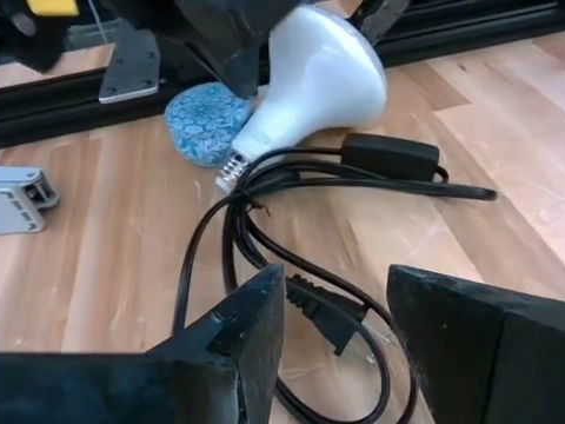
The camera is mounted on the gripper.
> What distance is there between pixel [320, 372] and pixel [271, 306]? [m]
0.108
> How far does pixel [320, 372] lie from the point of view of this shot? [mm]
171
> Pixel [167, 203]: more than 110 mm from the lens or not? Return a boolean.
True
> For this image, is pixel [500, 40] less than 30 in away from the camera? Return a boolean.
True
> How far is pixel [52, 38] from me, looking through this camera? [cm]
13.8
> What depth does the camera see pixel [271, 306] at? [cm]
7.9
